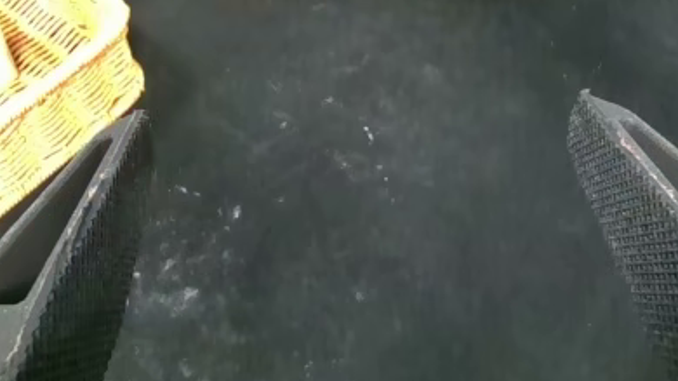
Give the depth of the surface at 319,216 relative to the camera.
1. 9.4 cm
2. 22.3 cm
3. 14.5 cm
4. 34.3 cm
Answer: 4.
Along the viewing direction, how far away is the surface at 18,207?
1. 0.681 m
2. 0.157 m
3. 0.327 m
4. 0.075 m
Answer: 3.
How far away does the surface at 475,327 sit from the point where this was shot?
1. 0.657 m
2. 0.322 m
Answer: 2.
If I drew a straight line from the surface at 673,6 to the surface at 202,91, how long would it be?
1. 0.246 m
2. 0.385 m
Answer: 2.
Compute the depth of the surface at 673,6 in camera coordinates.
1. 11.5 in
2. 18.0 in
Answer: 2.
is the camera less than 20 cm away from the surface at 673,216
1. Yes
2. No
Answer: 1.
